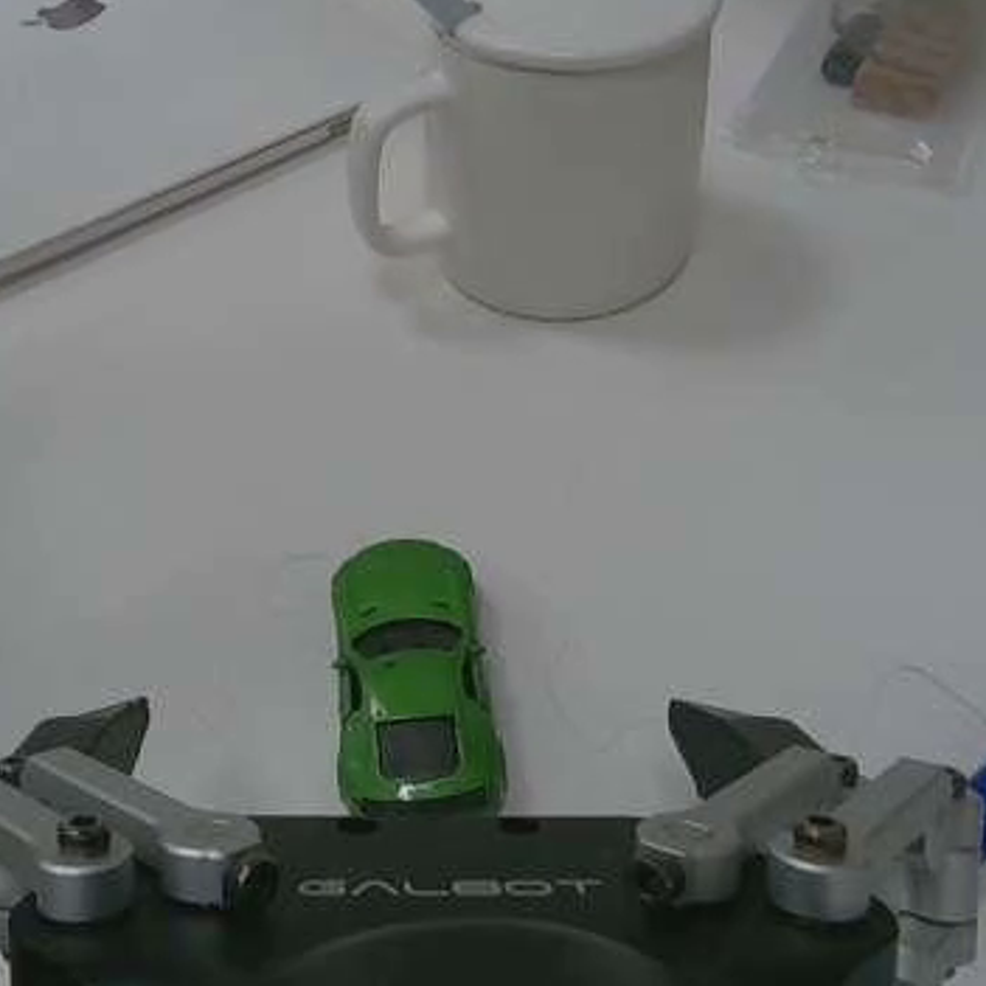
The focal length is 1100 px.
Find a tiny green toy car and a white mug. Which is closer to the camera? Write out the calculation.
Tiny green toy car: pixel (405, 669), depth ≈ 26.3 cm
White mug: pixel (557, 125), depth ≈ 31.7 cm
Compare the depths: 26.3 < 31.7
Closer: tiny green toy car
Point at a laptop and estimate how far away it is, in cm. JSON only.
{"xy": [77, 51], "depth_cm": 49.6}
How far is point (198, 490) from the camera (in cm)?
33.9
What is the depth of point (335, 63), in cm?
47.1
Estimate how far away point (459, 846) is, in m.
0.137
